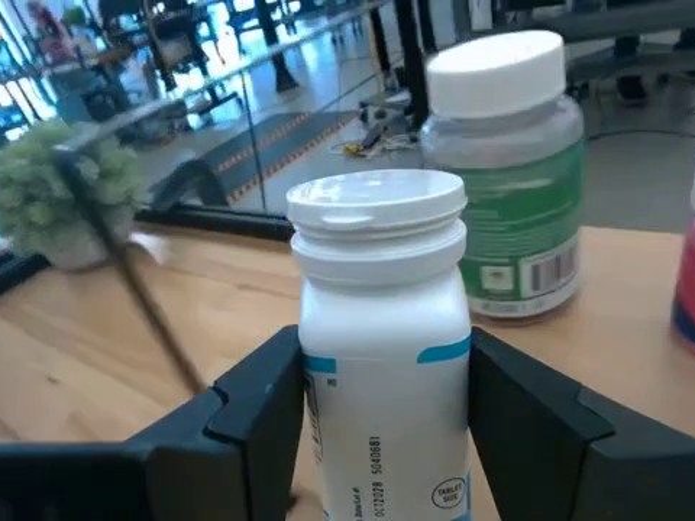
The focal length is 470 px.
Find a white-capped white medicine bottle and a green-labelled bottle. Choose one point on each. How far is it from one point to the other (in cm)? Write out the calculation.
White-capped white medicine bottle: pixel (381, 361), depth ≈ 9.0 cm
Green-labelled bottle: pixel (511, 188), depth ≈ 17.6 cm
Offset across the image ≈ 7.3 cm
Depth offset = 17.6 - 9.0 = 8.6 cm
Straight-line distance = √(offset across the image² + depth offset²) = √(7.3² + 8.6²) = 11.3 cm
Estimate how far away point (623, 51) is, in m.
2.383
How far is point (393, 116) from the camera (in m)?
2.969
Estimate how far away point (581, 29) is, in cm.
210.2
